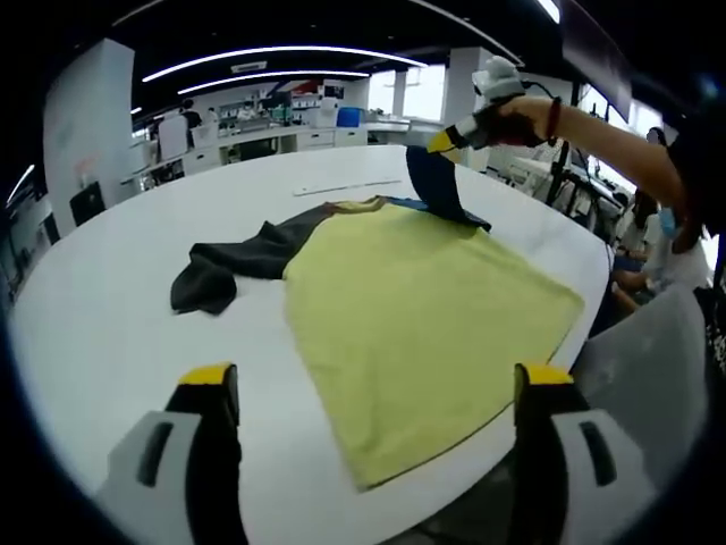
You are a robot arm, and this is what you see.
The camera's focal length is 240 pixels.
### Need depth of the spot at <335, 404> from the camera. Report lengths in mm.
168 millimeters

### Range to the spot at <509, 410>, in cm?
15.9 centimeters

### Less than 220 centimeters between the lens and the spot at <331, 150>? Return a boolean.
true

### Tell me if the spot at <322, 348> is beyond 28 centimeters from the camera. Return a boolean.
false

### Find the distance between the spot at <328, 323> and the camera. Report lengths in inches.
9.3 inches

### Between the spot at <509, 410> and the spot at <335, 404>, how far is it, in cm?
15.3 centimeters

